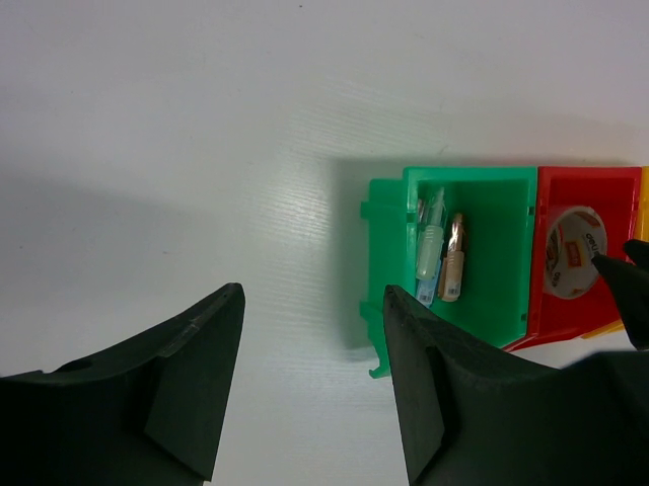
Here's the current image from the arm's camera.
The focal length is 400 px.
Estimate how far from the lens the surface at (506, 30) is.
about 36.3 centimetres
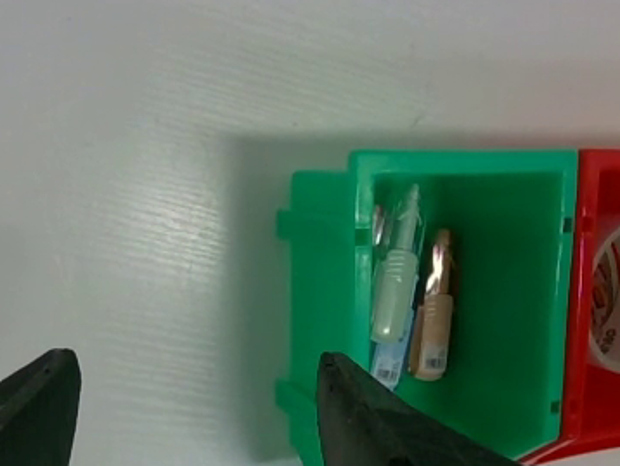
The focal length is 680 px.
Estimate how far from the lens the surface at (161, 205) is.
about 32.0 centimetres
